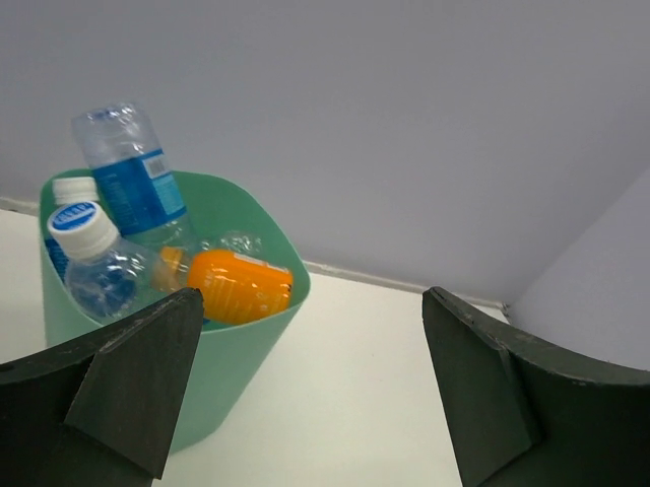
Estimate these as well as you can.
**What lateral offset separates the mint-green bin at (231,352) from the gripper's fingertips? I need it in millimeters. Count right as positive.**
-72

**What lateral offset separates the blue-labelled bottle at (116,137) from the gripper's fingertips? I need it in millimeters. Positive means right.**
-173

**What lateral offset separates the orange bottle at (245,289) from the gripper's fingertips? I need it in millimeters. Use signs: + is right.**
-63

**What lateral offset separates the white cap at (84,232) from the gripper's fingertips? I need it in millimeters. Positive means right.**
-132

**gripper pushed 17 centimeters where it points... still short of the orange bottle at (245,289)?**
No

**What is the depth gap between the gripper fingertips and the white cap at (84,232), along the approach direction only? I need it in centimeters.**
6.7

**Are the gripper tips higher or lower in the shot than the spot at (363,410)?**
Higher

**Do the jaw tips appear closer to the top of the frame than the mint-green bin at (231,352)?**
Yes

